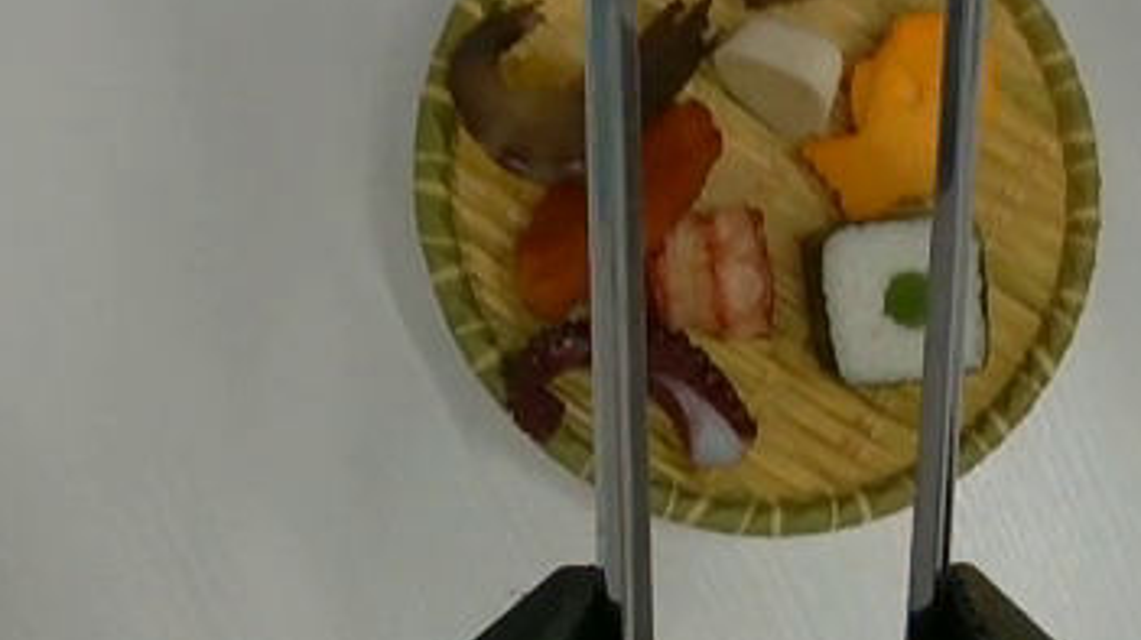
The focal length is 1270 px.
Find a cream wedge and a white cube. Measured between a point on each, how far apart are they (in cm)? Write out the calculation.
Cream wedge: at (778, 63), depth ~ 30.9 cm
White cube: at (872, 316), depth ~ 31.5 cm
Difference across the image ~ 6.6 cm
Depth difference = 31.5 - 30.9 = 0.6 cm
Distance = sqrt(difference across the image**2 + depth difference**2) = sqrt(6.6**2 + 0.6**2) = 6.6 cm
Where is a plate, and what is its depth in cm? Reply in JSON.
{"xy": [443, 268], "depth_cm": 30.3}
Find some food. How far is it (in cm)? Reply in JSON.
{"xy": [895, 118], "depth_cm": 32.6}
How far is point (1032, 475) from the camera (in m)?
0.361
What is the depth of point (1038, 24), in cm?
33.8
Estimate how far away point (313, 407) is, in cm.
31.7
